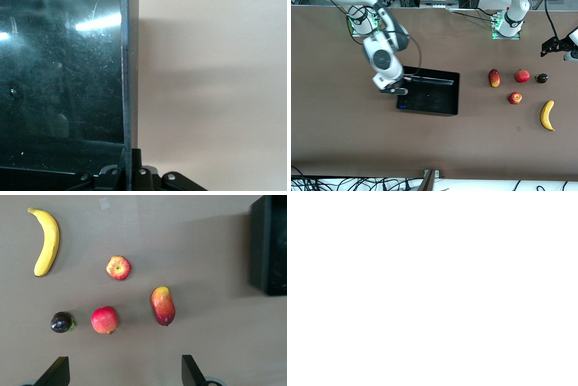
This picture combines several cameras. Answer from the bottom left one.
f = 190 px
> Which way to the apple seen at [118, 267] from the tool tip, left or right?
Left
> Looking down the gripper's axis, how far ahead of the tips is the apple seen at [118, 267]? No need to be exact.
36 cm
